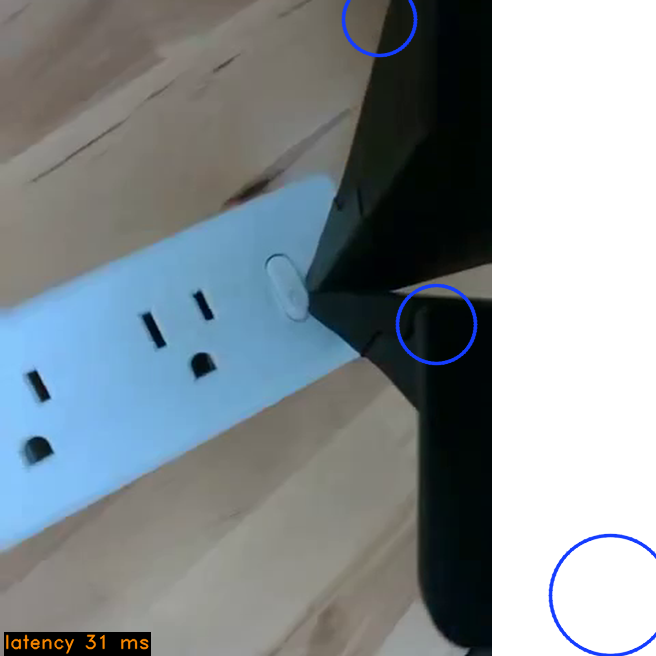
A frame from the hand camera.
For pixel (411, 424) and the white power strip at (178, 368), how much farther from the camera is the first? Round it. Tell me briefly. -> It's 4 centimetres farther away.
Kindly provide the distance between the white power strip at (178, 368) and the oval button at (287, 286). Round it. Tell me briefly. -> Around 3 centimetres.
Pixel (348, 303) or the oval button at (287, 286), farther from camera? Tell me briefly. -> The farther one is the oval button at (287, 286).
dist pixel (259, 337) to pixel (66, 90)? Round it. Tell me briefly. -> Best guess: 9 centimetres.
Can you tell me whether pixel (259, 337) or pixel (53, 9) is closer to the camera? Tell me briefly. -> Pixel (259, 337) is closer to the camera.
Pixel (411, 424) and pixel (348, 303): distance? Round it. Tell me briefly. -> About 7 centimetres apart.
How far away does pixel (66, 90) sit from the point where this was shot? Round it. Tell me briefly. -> Roughly 12 centimetres from the viewpoint.
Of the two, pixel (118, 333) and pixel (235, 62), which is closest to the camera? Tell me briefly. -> Pixel (118, 333) is in front.
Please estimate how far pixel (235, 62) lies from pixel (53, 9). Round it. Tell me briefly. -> I get 5 centimetres.
